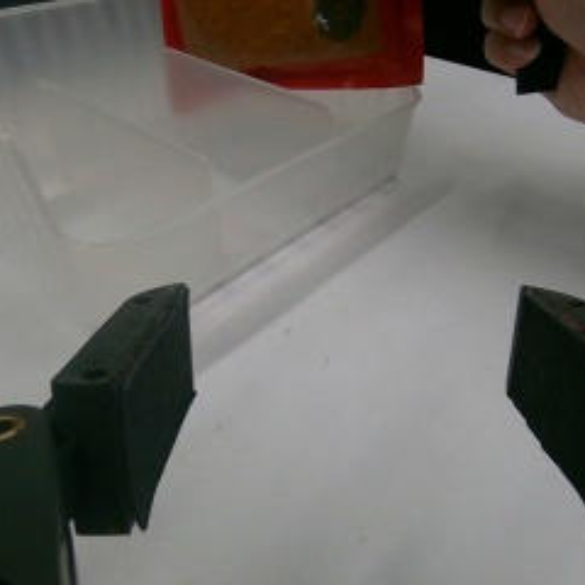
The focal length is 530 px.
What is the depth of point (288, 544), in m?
0.158
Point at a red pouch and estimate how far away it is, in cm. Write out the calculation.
Location: (301, 42)
Edge pixels: (169, 45), (422, 45)
Span in the image = 422 − 169 = 253 px
Physical span ≈ 14.6 cm
Distance = focal length × physical span / span in the image = 530 × 14.6 / 253 = 30.6 cm
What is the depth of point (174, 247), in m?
0.202
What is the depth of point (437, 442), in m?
0.188
